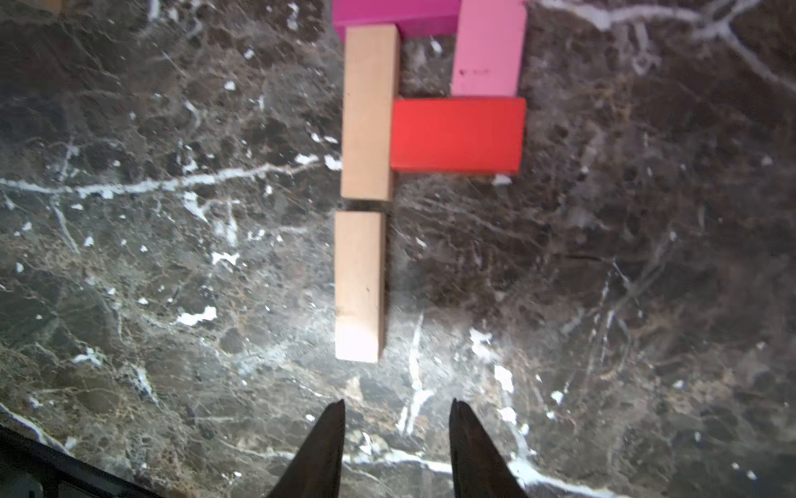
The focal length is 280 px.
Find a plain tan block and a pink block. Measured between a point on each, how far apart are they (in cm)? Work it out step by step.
Plain tan block: pixel (371, 42), depth ≈ 13.3 cm
Pink block: pixel (490, 38), depth ≈ 12.3 cm
Offset in the image plane ≈ 5.4 cm
Depth offset = 13.3 − 12.3 = 1.0 cm
Straight-line distance = √(offset in the image plane² + depth offset²) = √(5.4² + 1.0²) = 5.5 cm
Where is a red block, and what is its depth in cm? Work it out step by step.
Pixel: (452, 135)
Opposite edges: (392, 135), (523, 136)
Apparent size = √((523 − 392)² + (136 − 135)²) = 131 px
Physical size ≈ 6.0 cm
Depth = focal length × physical size ÷ apparent size = 280 × 6.0 ÷ 131 = 12.8 cm
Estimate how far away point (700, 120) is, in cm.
12.5
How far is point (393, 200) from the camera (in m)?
0.154
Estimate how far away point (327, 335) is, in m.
0.170
